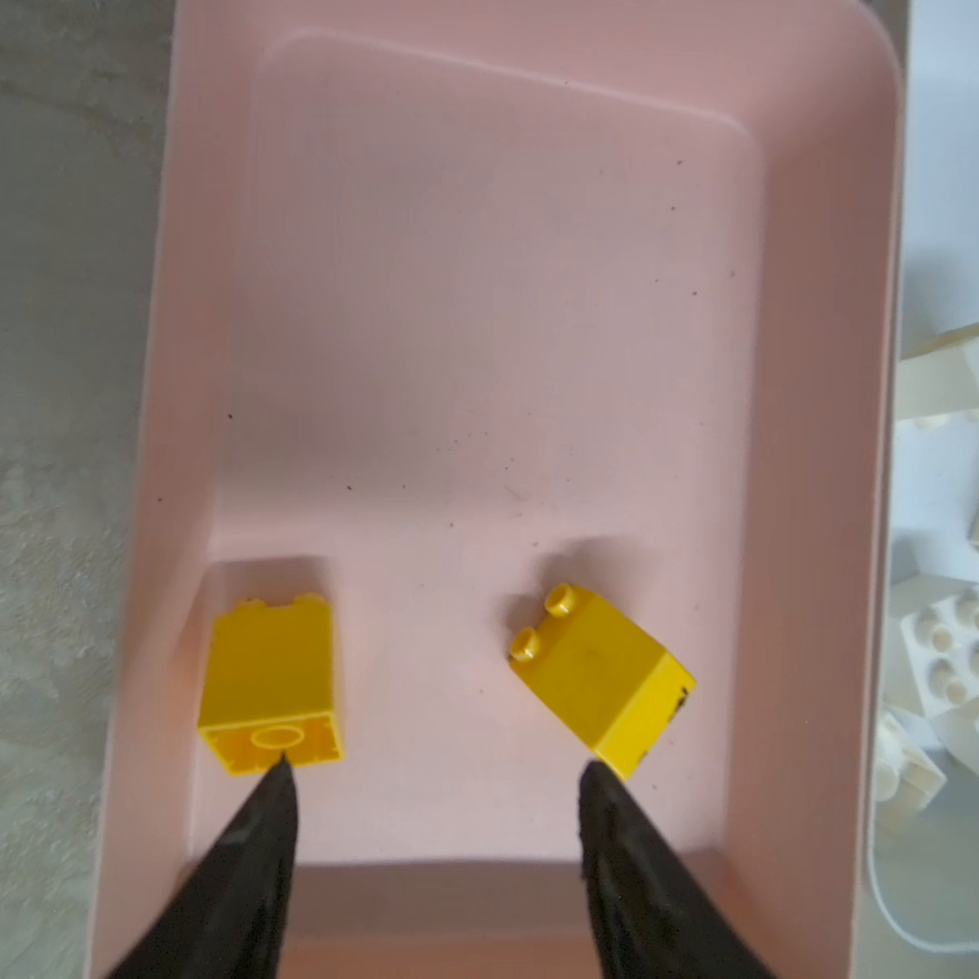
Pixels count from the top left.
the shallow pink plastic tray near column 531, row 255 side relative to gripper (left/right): right
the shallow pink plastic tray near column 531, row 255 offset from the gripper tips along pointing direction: 12.1cm
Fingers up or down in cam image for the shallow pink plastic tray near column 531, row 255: up
